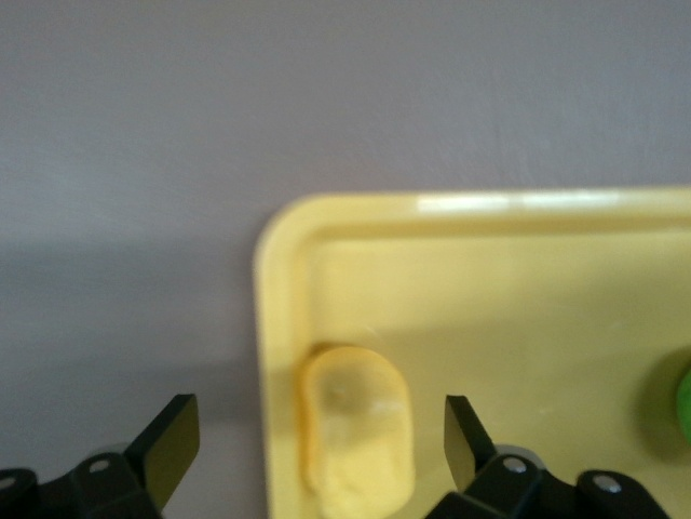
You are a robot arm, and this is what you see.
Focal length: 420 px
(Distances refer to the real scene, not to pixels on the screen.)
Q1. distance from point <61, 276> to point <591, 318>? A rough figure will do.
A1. 303 mm.

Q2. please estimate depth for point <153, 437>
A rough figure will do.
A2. 120 mm.

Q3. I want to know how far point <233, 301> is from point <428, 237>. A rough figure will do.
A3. 115 mm.

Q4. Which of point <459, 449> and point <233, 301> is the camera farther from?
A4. Point <233, 301>.

